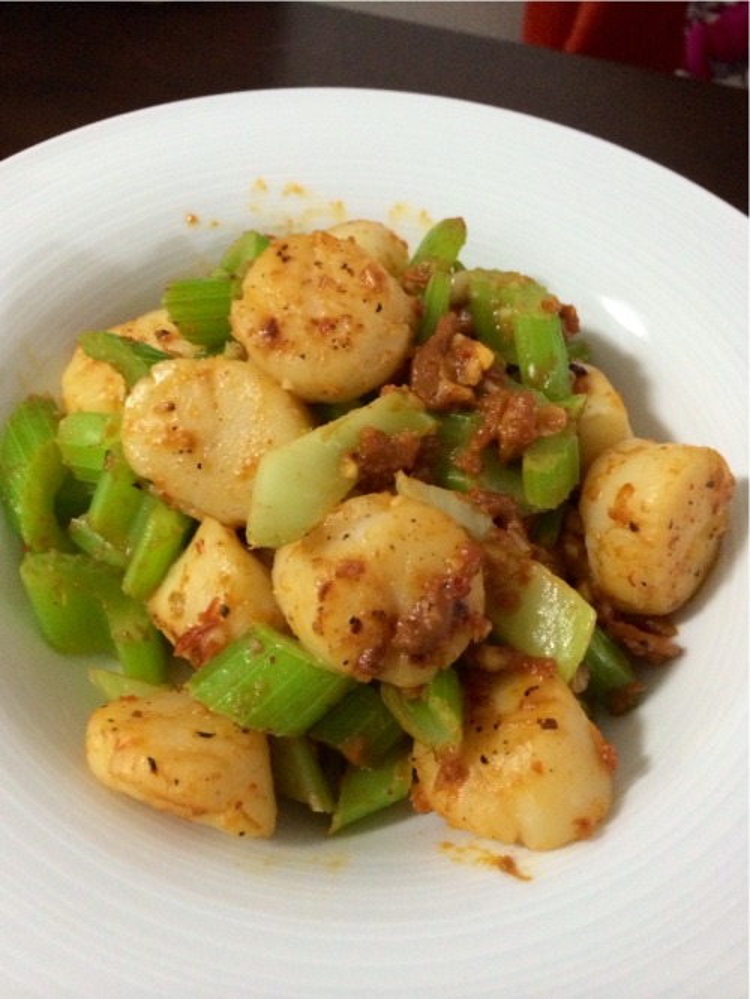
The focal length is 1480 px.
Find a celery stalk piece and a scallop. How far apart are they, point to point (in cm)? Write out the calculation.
Celery stalk piece: at (321, 468), depth ~ 28.3 cm
Scallop: at (383, 590), depth ~ 26.8 cm
Gap in the image plane ~ 2.5 cm
Depth gap = 28.3 - 26.8 = 1.5 cm
Distance = sqrt(gap in the image plane**2 + depth gap**2) = sqrt(2.5**2 + 1.5**2) = 2.9 cm
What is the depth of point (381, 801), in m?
0.288
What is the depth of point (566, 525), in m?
0.319
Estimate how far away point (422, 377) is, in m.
0.305
